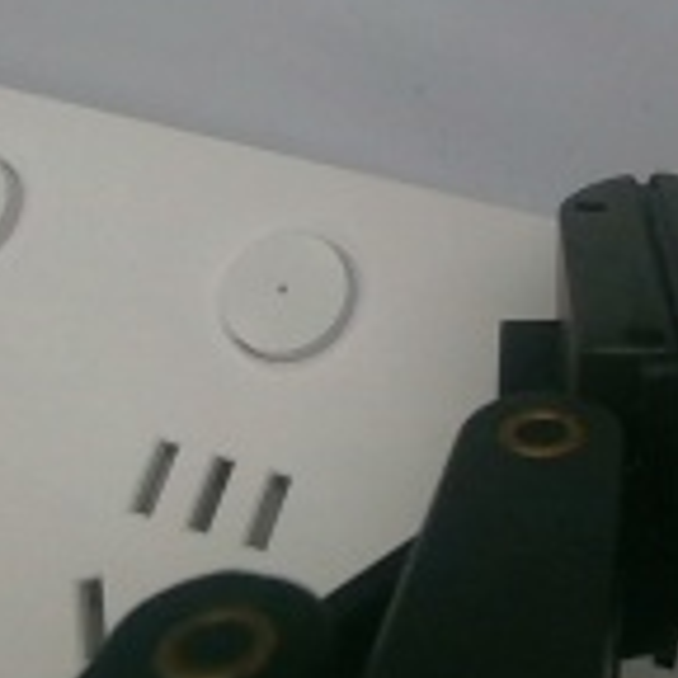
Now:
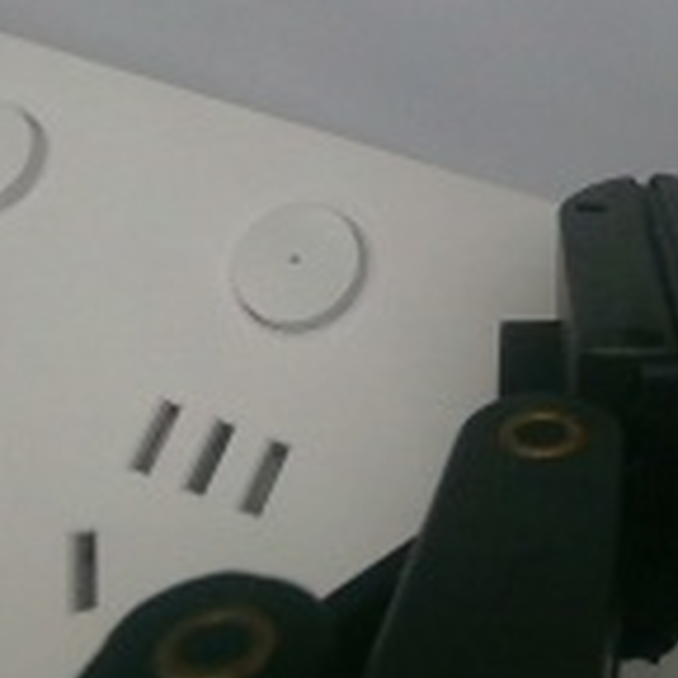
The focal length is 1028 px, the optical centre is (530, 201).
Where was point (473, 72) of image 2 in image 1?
[198, 32]
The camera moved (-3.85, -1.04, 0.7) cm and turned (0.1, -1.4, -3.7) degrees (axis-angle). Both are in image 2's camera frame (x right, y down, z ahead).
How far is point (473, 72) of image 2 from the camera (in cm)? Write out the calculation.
Match in image 1: (198, 32)
Lens distortion: small
Without the rotation = (198, 32) rotated by (-0.1, 1.4, 3.7) degrees = (237, 15)
Parallax in x = 237 − 473 = -236 px
Pixels from centre = 237 − 530 = -293 px
Depth = (focal length × move right − pixels from centre × move ahead) / parallax = (1028 × (-3.85) − (-293) × 0.7) / (-236) = (-3957.8 − (-205.1)) / (-236) = -3752.7 / (-236) = 15.9 cm
